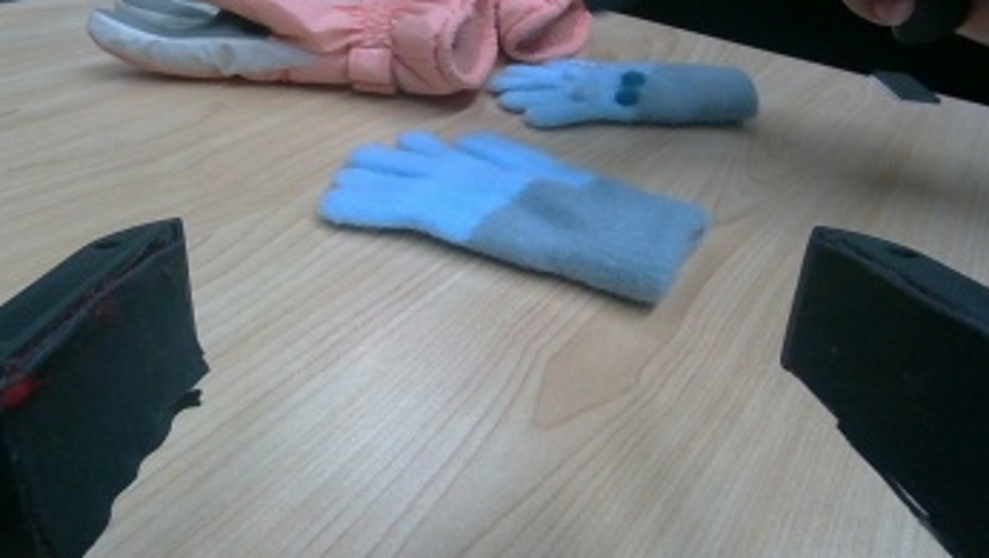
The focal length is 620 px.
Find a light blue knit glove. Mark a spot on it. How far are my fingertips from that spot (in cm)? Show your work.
Where the fingertips would meet: at (484, 268), depth ≈ 11.4 cm
Light blue knit glove: at (567, 90), depth ≈ 32.5 cm
Forward = object depth - fingertip depth = 32.5 - 11.4 = 21.1 cm
Right of the fingertips ≈ 6.1 cm
Down from the fingertips ≈ -7.9 cm
Total distance = sqrt(forward^2 + right^2 + down^2) = sqrt(21.1^2 + 6.1^2 + (-7.9)^2) = 23.3 cm
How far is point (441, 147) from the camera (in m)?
0.265
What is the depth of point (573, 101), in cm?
31.4
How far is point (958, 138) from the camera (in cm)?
31.7
